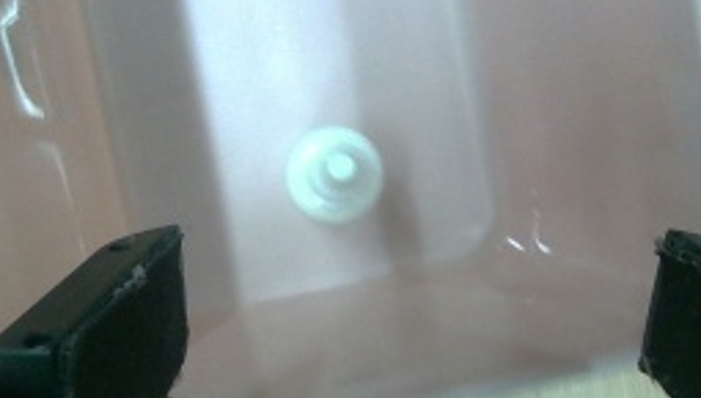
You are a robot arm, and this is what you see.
Query: Estimate, in the real 3D scene, the distance from the spot at pixel <397, 45> to the spot seen at <325, 59>. (in cm) Round it. Spell it out.
Result: three centimetres
Query: How far is the spot at pixel <94, 72> from where the picture was taken, in cm? Round it. Spell it out.
Result: twenty-three centimetres
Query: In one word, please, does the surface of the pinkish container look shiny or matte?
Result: Shiny
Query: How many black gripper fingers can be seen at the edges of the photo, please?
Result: Two gripper fingers
Query: Guess how far the spot seen at <325, 59> is from the lens. (in cm) Round it. Spell it out.
Result: twenty-three centimetres
Query: What's the depth to the spot at pixel <397, 45>, in cm? Round it. Spell it out.
Result: twenty-four centimetres
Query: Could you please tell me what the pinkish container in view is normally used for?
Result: It is normally used for holding or storing things.
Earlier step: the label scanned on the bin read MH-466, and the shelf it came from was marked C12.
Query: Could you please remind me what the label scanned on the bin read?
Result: The label scanned on the bin read MH-466.
